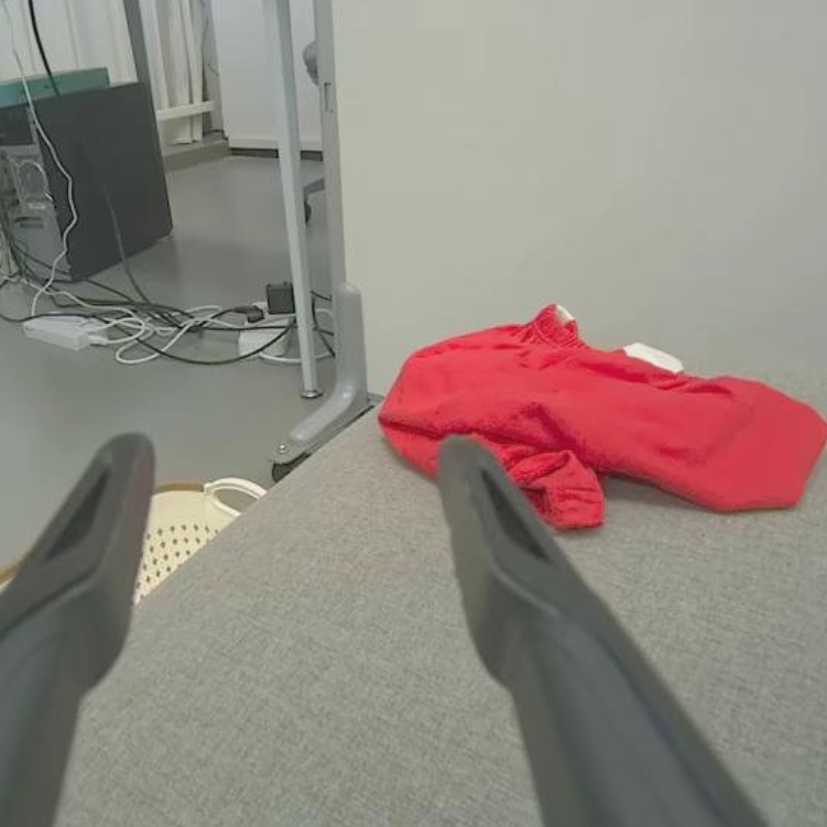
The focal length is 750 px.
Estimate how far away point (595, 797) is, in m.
0.06
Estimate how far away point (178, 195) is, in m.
2.78
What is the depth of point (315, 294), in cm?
121.5
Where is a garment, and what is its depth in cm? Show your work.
Location: (608, 414)
Endpoints: (407, 360), (794, 506)
Size in pixels = √((794 − 407)² + (506 − 360)²) = 414 px
Actual size ≈ 20.4 cm
Distance = focal length × actual size / size in pixels = 750 × 20.4 / 414 = 37.0 cm
